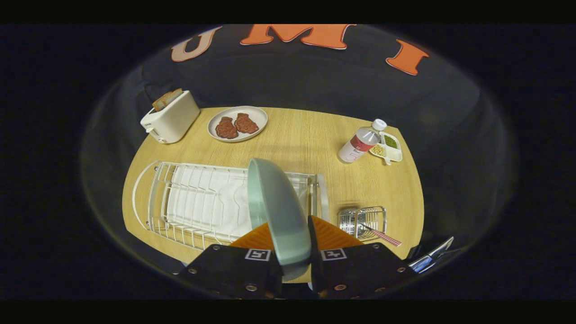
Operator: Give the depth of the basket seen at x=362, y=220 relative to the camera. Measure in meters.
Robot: 0.31m
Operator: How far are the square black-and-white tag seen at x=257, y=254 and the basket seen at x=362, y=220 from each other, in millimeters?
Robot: 317mm
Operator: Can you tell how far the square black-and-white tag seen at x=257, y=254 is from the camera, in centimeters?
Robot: 7cm
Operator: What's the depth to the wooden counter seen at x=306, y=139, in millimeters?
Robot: 441mm
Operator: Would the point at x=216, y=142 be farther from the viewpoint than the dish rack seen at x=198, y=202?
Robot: yes
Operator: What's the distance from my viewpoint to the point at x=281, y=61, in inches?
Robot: 13in
